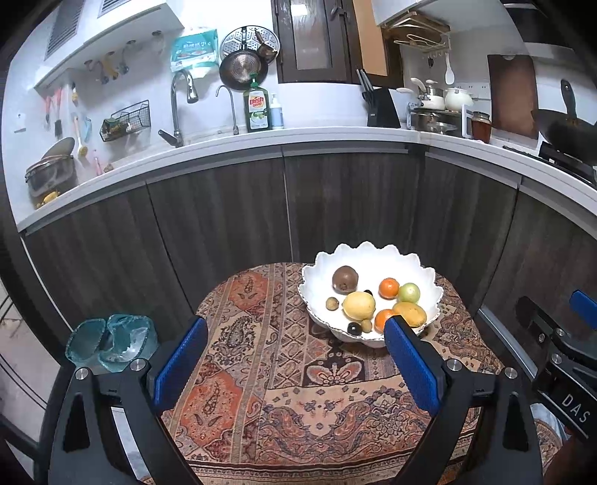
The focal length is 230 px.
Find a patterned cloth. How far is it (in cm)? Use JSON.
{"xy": [291, 376], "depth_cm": 32.4}
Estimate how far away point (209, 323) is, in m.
0.43
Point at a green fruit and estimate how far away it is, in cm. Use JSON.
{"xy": [409, 292], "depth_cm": 40.3}
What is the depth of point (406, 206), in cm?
71.3
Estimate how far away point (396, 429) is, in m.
0.23
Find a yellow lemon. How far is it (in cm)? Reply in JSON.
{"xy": [358, 305], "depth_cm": 39.0}
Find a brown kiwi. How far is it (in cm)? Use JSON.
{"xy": [344, 278], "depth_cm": 46.1}
